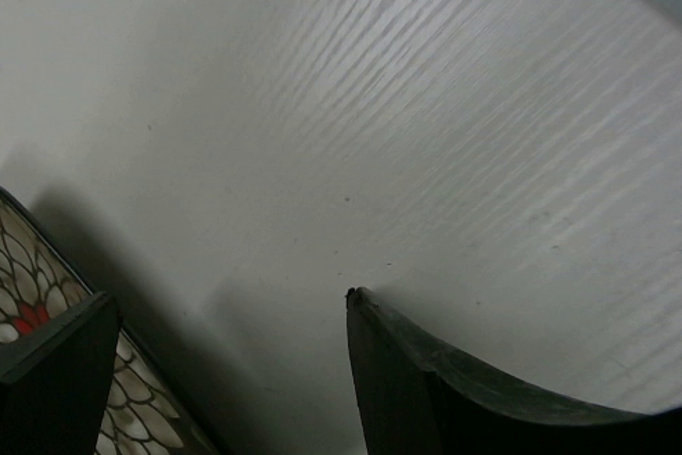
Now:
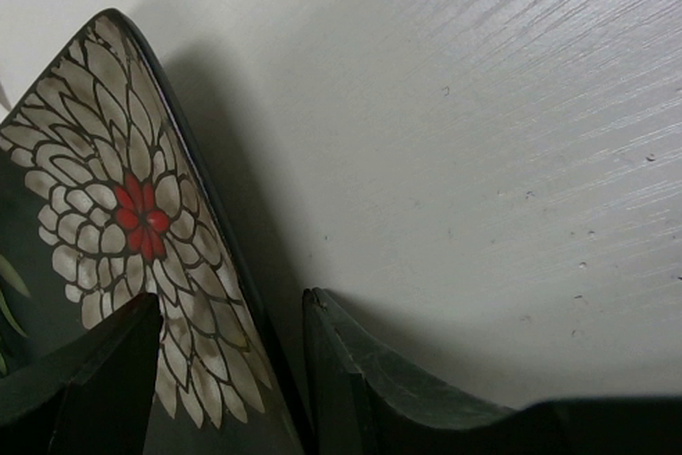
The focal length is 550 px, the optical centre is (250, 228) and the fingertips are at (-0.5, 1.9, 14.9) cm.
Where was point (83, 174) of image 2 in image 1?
out of view
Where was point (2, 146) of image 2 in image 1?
out of view
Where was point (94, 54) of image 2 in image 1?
out of view
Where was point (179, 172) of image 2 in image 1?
[59, 280]
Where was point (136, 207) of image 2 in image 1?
[34, 329]
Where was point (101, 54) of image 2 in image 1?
out of view
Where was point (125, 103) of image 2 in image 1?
[3, 246]
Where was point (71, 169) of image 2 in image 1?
out of view
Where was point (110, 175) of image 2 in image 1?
[6, 312]
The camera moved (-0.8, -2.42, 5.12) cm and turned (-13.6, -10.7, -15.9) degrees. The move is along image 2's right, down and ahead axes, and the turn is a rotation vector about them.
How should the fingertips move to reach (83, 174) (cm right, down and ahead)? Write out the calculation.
Match in image 1: out of view, so can't triangulate
Estimated depth ≈ 18.8 cm
Right of the camera = (x - centre x) * depth / focal length = (83 - 250) * 18.8 / 550 = -5.7 cm
Down from the camera = (y - centre y) * depth / focal length = (174 - 228) * 18.8 / 550 = -1.8 cm
Offset = (right, down, depth) - fingertips = (-5.7, -1.8, 18.8) - (-0.5, 1.9, 14.9) = (-5.2, -3.7, 3.9) cm
If I closed now, would that point be between the fingertips? no
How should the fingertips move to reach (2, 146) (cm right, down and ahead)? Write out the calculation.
Match in image 1: out of view, so can't triangulate
Estimated depth ≈ 20.3 cm
Right of the camera ≈ -9.3 cm
Down from the camera ≈ -3.1 cm
Offset = (right, down, depth) - fingertips = (-9.3, -3.1, 20.3) - (-0.5, 1.9, 14.9) = (-8.8, -5.0, 5.4) cm
If I closed now, would that point be between the fingertips? no
